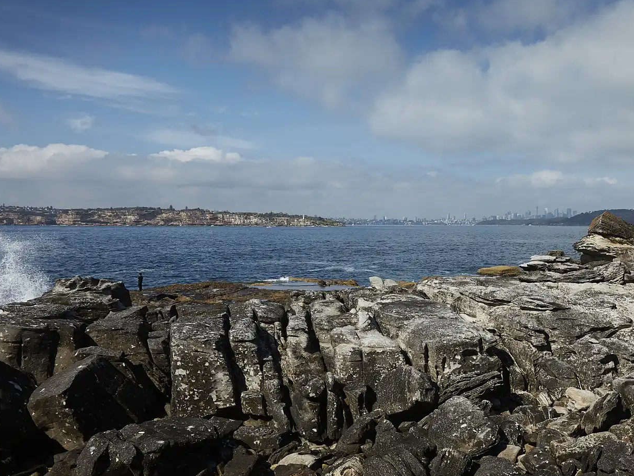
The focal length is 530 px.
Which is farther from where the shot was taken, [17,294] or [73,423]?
[17,294]

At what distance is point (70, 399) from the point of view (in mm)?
12810

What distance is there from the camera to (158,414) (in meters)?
14.0

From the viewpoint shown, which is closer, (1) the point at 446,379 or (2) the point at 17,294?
(1) the point at 446,379

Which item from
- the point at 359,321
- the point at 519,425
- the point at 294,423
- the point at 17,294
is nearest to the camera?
the point at 519,425

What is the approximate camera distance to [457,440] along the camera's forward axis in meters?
9.99

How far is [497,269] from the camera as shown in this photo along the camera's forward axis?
42.4 m

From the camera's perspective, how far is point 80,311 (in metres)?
20.4

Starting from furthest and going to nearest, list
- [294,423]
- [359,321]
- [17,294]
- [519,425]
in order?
[17,294] → [359,321] → [294,423] → [519,425]

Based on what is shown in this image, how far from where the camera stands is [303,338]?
48.8 feet

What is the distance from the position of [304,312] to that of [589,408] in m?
8.88

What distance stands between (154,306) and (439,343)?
452 inches

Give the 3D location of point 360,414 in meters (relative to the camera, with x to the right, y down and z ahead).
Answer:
(1.12, 4.14, 12.16)

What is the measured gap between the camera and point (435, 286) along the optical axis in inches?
734

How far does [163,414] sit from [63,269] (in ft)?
184

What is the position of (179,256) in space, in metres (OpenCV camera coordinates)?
(-18.54, 3.23, 84.49)

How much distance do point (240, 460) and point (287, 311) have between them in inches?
249

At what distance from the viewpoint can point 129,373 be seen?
14384mm

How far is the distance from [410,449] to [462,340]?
146 inches

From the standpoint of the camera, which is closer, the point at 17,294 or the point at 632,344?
the point at 632,344

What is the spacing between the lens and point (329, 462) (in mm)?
10676

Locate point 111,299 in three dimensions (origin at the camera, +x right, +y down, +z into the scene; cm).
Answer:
(-710, 240, 2181)

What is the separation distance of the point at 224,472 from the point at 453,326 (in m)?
6.57
